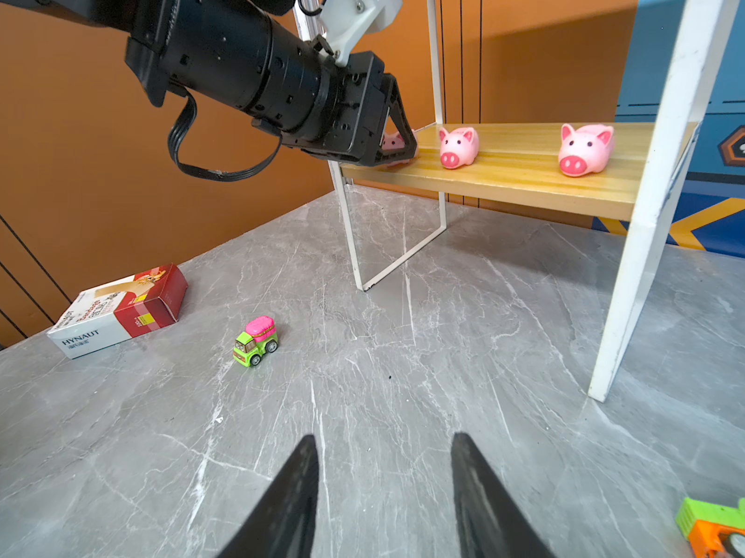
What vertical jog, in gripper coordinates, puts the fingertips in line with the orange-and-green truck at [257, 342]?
0.141 m down
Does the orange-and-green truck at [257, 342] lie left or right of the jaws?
left
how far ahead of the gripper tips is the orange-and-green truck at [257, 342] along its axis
0.222 m
